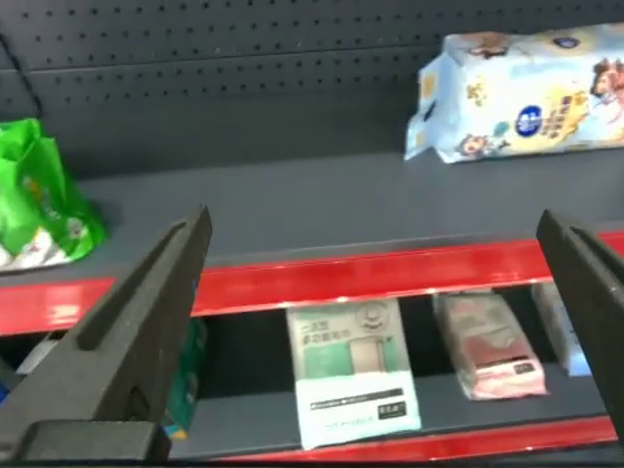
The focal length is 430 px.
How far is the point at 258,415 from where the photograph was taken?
0.658m

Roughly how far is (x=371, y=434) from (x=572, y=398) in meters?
0.320

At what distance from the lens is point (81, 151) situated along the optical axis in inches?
20.03

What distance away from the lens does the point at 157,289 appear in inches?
3.99

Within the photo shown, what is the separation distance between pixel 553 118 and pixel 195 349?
0.595m

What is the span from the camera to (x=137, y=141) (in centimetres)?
51.1

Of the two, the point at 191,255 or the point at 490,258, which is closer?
the point at 191,255

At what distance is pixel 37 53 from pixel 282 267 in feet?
1.422

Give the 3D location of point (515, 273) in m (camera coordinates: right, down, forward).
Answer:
(0.169, 0.033, 0.341)

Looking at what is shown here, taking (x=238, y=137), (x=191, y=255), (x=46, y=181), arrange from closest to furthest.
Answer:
(x=191, y=255), (x=46, y=181), (x=238, y=137)

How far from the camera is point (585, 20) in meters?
0.518

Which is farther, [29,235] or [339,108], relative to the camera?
[339,108]

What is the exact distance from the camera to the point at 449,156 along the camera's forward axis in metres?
0.412

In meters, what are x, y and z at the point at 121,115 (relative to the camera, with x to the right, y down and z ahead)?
(-0.240, -0.150, 0.565)

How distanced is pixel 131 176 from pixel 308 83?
248 mm

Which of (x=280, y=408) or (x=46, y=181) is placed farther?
(x=280, y=408)

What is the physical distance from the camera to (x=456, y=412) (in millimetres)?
631

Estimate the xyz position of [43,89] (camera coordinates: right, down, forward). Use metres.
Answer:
(-0.334, -0.181, 0.566)

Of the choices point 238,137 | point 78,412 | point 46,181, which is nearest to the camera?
point 78,412

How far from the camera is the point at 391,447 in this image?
0.603 m

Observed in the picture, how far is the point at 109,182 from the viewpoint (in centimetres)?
45.4

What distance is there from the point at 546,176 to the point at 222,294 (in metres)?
0.309

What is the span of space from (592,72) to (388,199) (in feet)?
0.684
